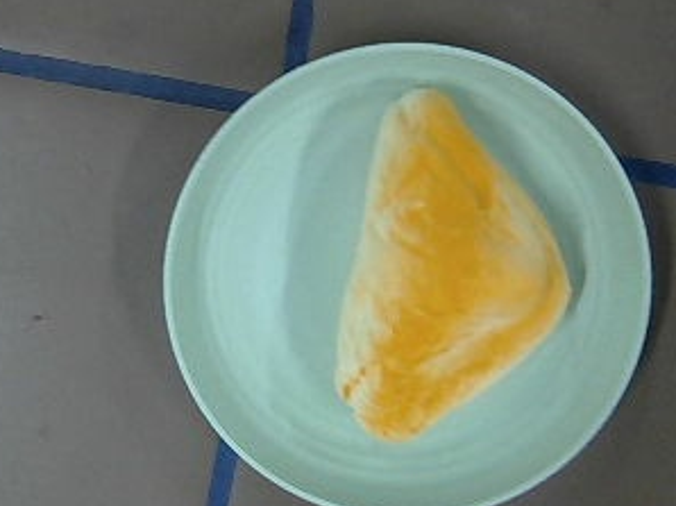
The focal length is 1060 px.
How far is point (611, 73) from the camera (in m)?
0.445
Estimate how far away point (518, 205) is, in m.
0.429
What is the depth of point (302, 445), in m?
0.462
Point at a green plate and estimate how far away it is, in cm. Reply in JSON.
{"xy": [268, 214], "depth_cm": 45.2}
